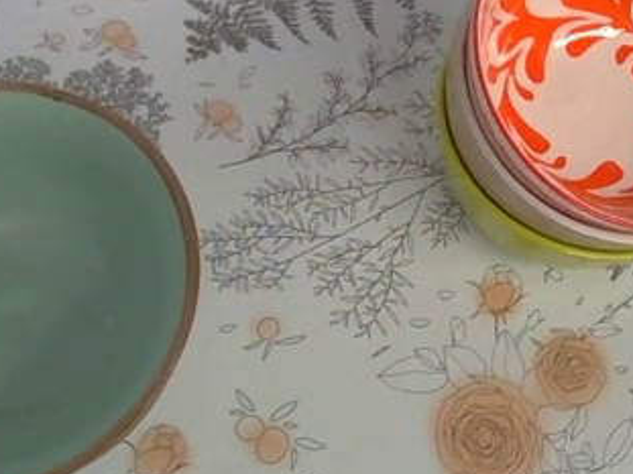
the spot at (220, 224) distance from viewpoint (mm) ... 345
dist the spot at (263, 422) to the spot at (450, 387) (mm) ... 69
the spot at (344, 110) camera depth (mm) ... 368
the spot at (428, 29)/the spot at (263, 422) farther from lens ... spot at (428, 29)
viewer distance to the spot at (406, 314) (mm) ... 335
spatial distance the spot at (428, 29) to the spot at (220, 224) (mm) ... 130
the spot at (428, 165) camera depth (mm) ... 361
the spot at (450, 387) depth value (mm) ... 326
